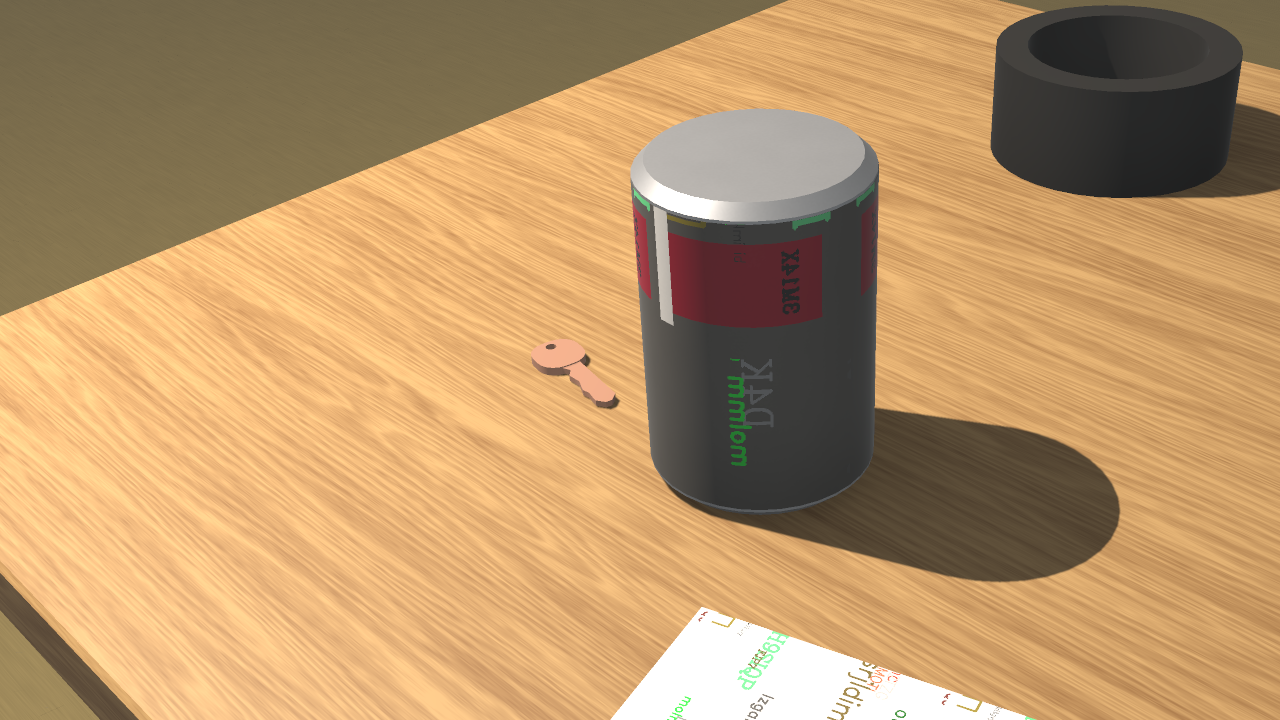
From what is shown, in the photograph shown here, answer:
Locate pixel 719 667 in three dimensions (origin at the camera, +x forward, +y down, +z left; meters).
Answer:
(0.420, 0.082, -0.021)

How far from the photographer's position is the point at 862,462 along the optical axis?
19.84 inches

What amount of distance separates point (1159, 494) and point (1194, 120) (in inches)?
8.78

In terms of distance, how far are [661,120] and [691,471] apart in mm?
312

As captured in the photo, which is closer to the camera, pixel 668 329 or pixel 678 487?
pixel 668 329

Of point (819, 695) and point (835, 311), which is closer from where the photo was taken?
point (819, 695)

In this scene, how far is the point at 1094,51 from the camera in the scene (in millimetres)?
727

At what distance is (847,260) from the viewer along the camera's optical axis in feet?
1.500

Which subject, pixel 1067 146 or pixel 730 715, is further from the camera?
pixel 1067 146

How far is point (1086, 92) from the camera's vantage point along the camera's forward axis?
2.128 ft

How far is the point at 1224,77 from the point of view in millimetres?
653

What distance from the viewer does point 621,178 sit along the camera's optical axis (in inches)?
28.18

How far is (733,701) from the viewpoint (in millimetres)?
409

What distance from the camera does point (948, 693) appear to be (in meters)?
0.406

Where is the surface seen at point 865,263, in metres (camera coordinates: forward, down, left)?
(0.466, -0.029, -0.067)

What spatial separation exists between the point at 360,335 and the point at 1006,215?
27.2cm

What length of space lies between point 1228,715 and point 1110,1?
8.137 ft

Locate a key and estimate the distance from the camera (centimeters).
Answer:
[572,365], 57.7 centimeters
